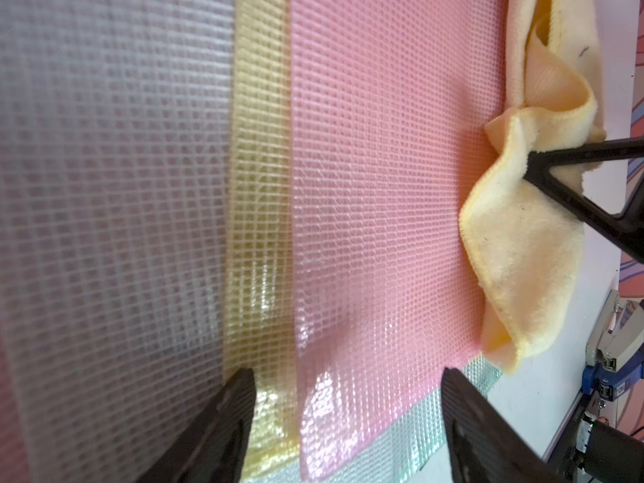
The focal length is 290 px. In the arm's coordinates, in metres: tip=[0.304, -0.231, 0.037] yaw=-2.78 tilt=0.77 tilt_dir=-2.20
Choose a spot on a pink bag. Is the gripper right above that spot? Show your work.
Pink bag: at (376, 194)
Going straight down, the gripper lands at: (312, 360)
Gap right in the picture: about 0.027 m
Gap up in the picture: about 0.059 m
Picture right, in the arm's axes = (cos(yaw), sin(yaw)) = (cos(-2.78), sin(-2.78)) = (-0.935, -0.354)
Picture up, in the arm's axes = (-sin(yaw), cos(yaw)) = (0.354, -0.935)
Move = gap right * picture right + gap up * picture up = 0.027 * (-0.935, -0.354) + 0.059 * (0.354, -0.935) = (-0.004, -0.065) m
Goal = tip + move = (0.304, -0.231) + (-0.004, -0.065) = (0.300, -0.296) m
Length of the move = sqrt((-0.004)^2 + (-0.065)^2) = 0.065 m
Lined up (within 0.02 m)? 0.065 >= 0.02, so no
